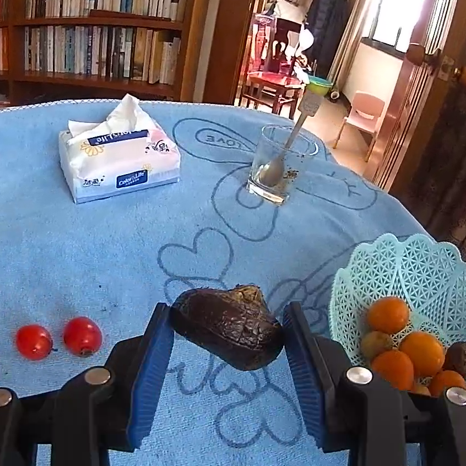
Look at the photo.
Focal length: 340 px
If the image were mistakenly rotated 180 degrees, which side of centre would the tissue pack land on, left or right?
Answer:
Right
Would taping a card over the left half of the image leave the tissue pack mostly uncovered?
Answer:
No
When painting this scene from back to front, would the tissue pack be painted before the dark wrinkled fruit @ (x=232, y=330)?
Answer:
Yes
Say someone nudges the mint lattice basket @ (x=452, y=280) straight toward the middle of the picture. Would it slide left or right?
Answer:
Left
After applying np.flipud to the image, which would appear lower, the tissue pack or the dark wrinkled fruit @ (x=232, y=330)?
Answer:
The tissue pack
